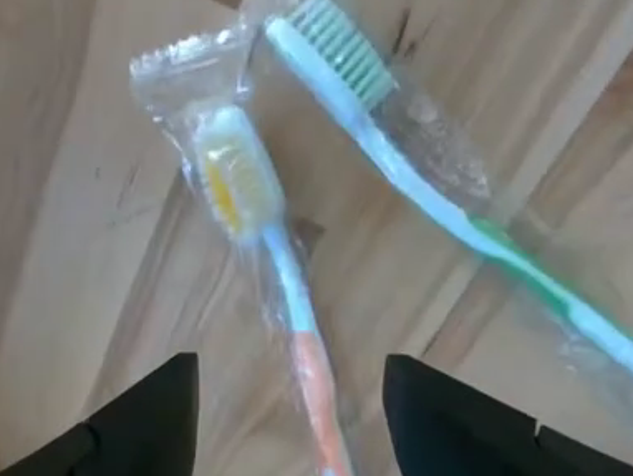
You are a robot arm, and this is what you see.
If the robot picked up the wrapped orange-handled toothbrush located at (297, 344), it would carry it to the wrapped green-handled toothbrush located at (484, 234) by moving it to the right in the frame.
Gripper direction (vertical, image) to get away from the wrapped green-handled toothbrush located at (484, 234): down.
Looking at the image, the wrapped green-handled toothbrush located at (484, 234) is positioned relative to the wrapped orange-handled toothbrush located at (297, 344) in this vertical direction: up.
